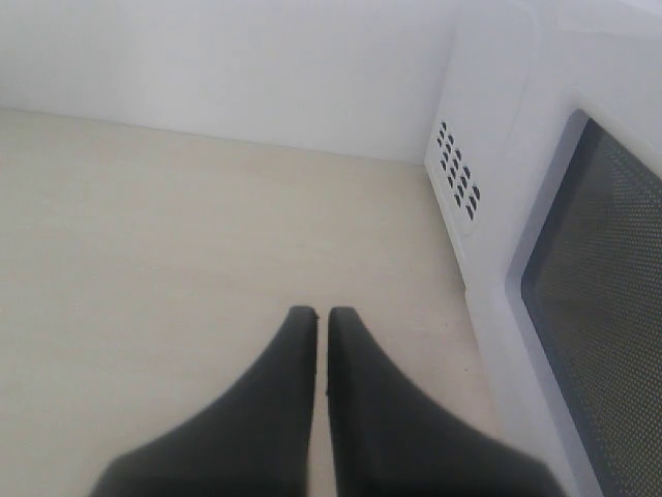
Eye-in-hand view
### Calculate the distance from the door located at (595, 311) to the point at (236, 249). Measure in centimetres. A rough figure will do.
It comes to 31cm.

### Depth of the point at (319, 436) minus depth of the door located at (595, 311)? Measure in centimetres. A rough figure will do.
6cm behind.

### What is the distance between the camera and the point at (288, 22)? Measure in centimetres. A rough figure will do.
The camera is 59cm from the point at (288, 22).

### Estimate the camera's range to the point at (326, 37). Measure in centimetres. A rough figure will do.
59cm from the camera.

